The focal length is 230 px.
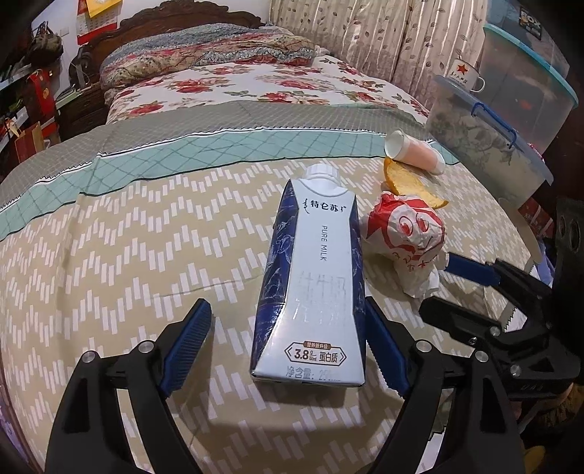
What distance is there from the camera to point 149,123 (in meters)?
0.27

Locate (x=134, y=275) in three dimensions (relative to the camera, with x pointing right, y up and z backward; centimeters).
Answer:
(-10.4, -2.0, -12.7)

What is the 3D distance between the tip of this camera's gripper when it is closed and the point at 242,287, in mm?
30

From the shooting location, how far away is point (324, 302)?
89 millimetres

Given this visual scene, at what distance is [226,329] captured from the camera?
12.1 cm

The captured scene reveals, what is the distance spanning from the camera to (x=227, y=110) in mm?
321

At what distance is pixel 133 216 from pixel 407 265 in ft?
0.70

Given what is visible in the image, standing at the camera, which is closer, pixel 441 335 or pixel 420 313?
pixel 420 313

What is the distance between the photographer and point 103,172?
7.03 inches

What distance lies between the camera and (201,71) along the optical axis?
808 millimetres

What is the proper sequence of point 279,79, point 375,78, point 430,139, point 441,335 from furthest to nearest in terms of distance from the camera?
point 375,78
point 279,79
point 430,139
point 441,335

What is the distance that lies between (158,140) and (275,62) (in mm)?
1257

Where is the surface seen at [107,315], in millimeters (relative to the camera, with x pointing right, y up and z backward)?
(-116, -45, -106)

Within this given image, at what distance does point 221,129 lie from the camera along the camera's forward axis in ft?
0.86

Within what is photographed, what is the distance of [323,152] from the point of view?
0.860ft

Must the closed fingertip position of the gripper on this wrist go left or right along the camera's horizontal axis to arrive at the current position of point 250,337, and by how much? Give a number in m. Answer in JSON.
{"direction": "left", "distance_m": 0.020}

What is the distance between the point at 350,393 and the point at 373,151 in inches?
12.26

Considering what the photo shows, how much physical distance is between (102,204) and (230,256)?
5.55 inches

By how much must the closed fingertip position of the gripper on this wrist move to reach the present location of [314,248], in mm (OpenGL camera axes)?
(14, 33, 26)

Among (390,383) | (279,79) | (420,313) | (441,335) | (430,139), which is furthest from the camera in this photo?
(279,79)

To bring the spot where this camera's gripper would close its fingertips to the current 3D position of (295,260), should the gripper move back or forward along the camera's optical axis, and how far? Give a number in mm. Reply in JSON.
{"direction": "back", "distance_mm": 31}

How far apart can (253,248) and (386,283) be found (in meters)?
0.10

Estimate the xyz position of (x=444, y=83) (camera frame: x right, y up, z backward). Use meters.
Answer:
(0.457, 0.468, -0.394)

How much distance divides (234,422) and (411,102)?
1.38m

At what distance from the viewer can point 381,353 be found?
0.262ft

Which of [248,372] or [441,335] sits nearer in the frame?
[248,372]
